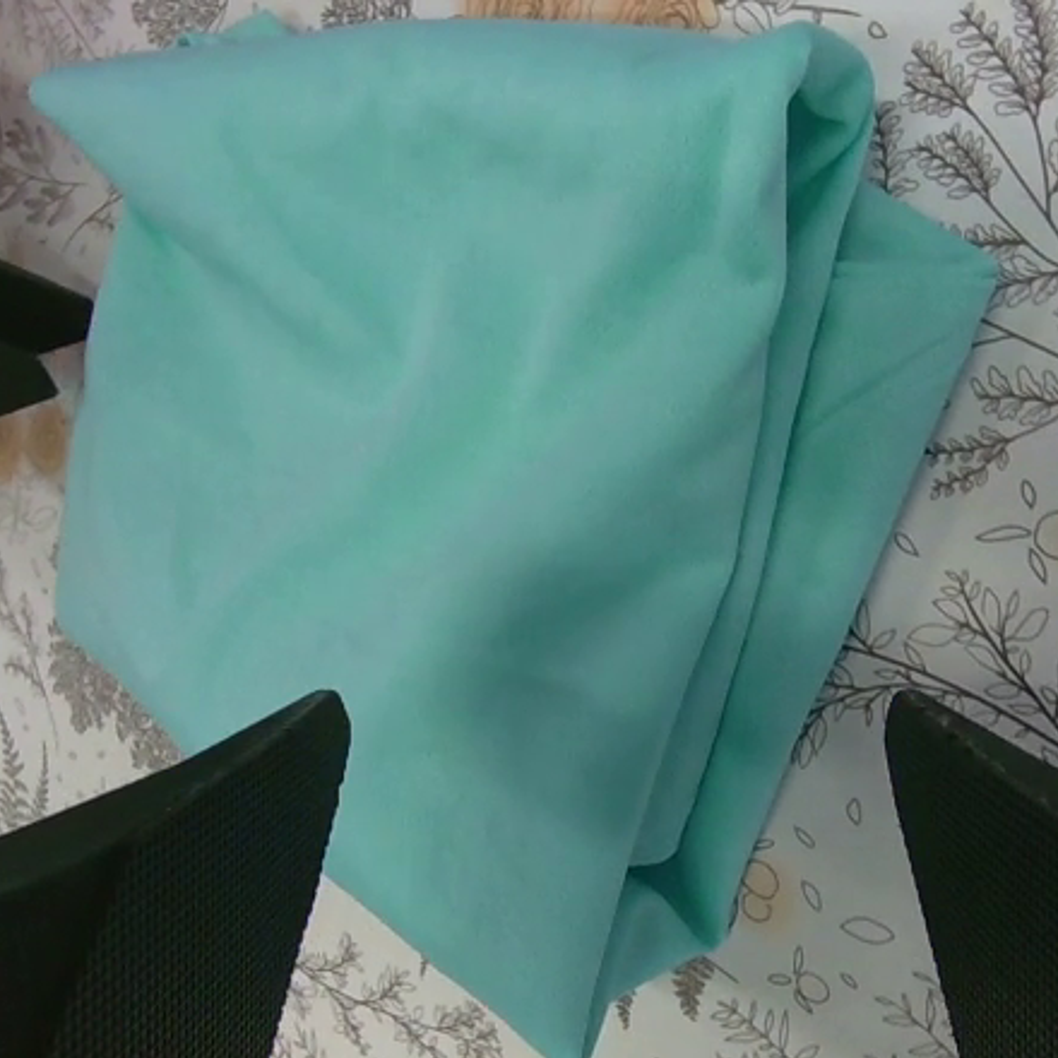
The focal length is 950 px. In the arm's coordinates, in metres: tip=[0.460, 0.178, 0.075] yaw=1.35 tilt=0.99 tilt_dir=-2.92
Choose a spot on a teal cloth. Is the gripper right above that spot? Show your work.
Teal cloth: pixel (522, 349)
Where the gripper would land: (719, 686)
Offset right in the image ≈ -0.033 m
Offset up in the image ≈ 0.063 m
Image right, in the arm's axes = (cos(yaw), sin(yaw)) = (cos(1.35), sin(1.35)) = (0.219, 0.976)
Image up, in the arm's axes = (-sin(yaw), cos(yaw)) = (-0.976, 0.219)
Move = offset right · image right + offset up · image up = -0.033 · (0.219, 0.976) + 0.063 · (-0.976, 0.219) = (-0.069, -0.018) m
New position = tip + move = (0.460, 0.178) + (-0.069, -0.018) = (0.391, 0.160) m
Distance to move = √((-0.069)² + (-0.018)²) = 0.071 m
Lined up (within 0.02 m)? 0.071 ≥ 0.02, so no
